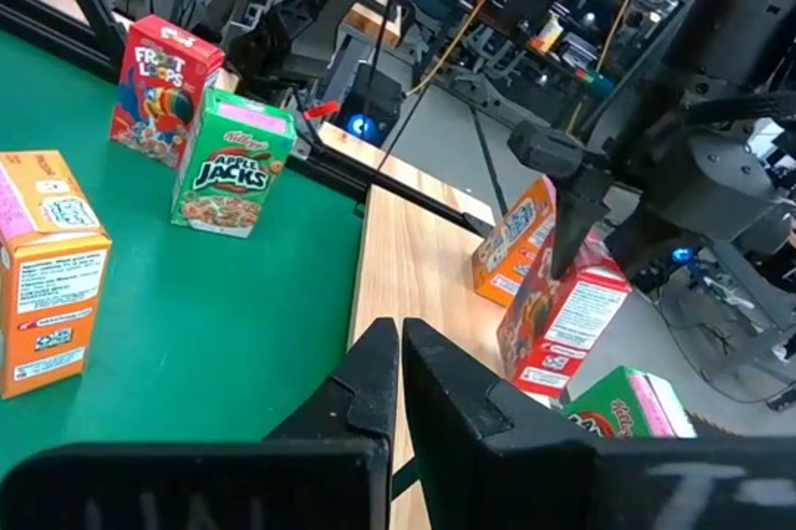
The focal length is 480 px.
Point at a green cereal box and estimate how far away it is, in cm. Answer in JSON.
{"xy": [242, 131], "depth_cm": 37.9}
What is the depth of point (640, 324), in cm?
271.4
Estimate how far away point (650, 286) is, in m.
3.088
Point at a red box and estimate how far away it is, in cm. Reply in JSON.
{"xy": [170, 68], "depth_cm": 42.6}
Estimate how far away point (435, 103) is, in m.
4.107
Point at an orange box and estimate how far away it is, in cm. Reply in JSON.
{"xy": [36, 242], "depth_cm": 20.9}
